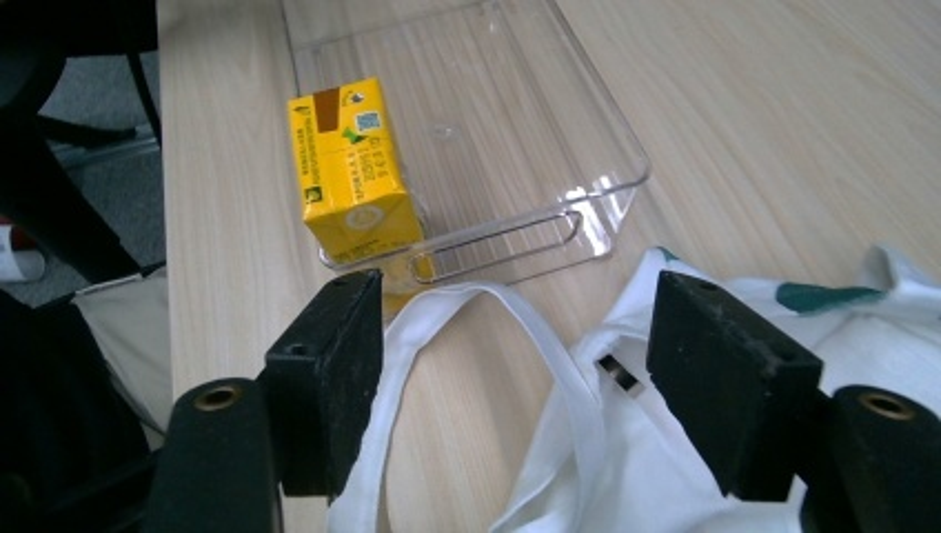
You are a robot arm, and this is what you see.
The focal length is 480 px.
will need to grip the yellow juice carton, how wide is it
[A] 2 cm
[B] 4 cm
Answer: B
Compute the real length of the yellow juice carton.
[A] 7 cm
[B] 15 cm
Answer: A
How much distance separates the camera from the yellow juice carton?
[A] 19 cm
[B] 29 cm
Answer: A
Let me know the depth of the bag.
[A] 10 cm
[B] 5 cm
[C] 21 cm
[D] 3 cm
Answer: C
